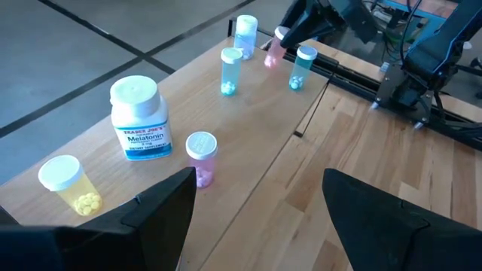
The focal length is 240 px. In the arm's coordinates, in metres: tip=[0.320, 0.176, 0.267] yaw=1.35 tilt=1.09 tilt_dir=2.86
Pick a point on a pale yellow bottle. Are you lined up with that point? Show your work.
Pale yellow bottle: pixel (71, 184)
Where the gripper would land if it went straight down: (238, 263)
Error right in the image ≈ -0.130 m
Error up in the image ≈ 0.035 m
Image right, in the arm's axes = (cos(yaw), sin(yaw)) = (cos(1.35), sin(1.35)) = (0.219, 0.976)
Image up, in the arm's axes = (-sin(yaw), cos(yaw)) = (-0.976, 0.219)
Move = error right * image right + error up * image up = -0.130 * (0.219, 0.976) + 0.035 * (-0.976, 0.219) = (-0.063, -0.119) m
Target = tip + move = (0.320, 0.176) + (-0.063, -0.119) = (0.257, 0.057) m
Length of the move = sqrt((-0.063)^2 + (-0.119)^2) = 0.135 m
Lined up (within 0.02 m)? 0.135 >= 0.02, so no
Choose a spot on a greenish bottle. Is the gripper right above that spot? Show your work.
Greenish bottle: pixel (301, 67)
Where the gripper would land if it went straight down: (238, 263)
Error right in the image ≈ 0.082 m
Error up in the image ≈ 0.242 m
Image right, in the arm's axes = (cos(yaw), sin(yaw)) = (cos(1.35), sin(1.35)) = (0.219, 0.976)
Image up, in the arm's axes = (-sin(yaw), cos(yaw)) = (-0.976, 0.219)
Move = error right * image right + error up * image up = 0.082 * (0.219, 0.976) + 0.242 * (-0.976, 0.219) = (-0.218, 0.133) m
Target = tip + move = (0.320, 0.176) + (-0.218, 0.133) = (0.102, 0.309) m
Length of the move = sqrt((-0.218)^2 + 0.133^2) = 0.255 m
Lined up (within 0.02 m)? 0.255 >= 0.02, so no
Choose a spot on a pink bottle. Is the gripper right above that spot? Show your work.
Pink bottle: pixel (200, 157)
Where the gripper would land if it went straight down: (238, 263)
Error right in the image ≈ -0.038 m
Error up in the image ≈ 0.065 m
Image right, in the arm's axes = (cos(yaw), sin(yaw)) = (cos(1.35), sin(1.35)) = (0.219, 0.976)
Image up, in the arm's axes = (-sin(yaw), cos(yaw)) = (-0.976, 0.219)
Move = error right * image right + error up * image up = -0.038 * (0.219, 0.976) + 0.065 * (-0.976, 0.219) = (-0.072, -0.023) m
Target = tip + move = (0.320, 0.176) + (-0.072, -0.023) = (0.248, 0.153) m
Length of the move = sqrt((-0.072)^2 + (-0.023)^2) = 0.076 m
Lined up (within 0.02 m)? 0.076 >= 0.02, so no
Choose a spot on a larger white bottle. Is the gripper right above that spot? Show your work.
Larger white bottle: pixel (139, 121)
Where the gripper would land if it went straight down: (238, 263)
Error right in the image ≈ -0.096 m
Error up in the image ≈ 0.098 m
Image right, in the arm's axes = (cos(yaw), sin(yaw)) = (cos(1.35), sin(1.35)) = (0.219, 0.976)
Image up, in the arm's axes = (-sin(yaw), cos(yaw)) = (-0.976, 0.219)
Move = error right * image right + error up * image up = -0.096 * (0.219, 0.976) + 0.098 * (-0.976, 0.219) = (-0.117, -0.072) m
Target = tip + move = (0.320, 0.176) + (-0.117, -0.072) = (0.203, 0.104) m
Length of the move = sqrt((-0.117)^2 + (-0.072)^2) = 0.137 m
Lined up (within 0.02 m)? 0.137 >= 0.02, so no
